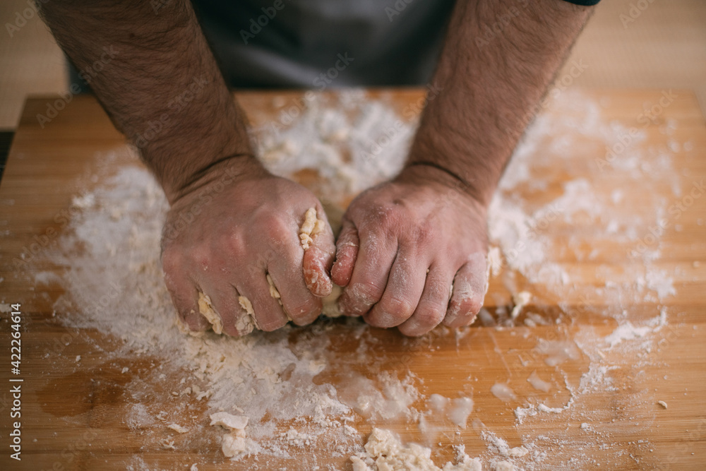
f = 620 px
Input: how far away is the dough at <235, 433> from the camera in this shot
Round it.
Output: 36 cm.
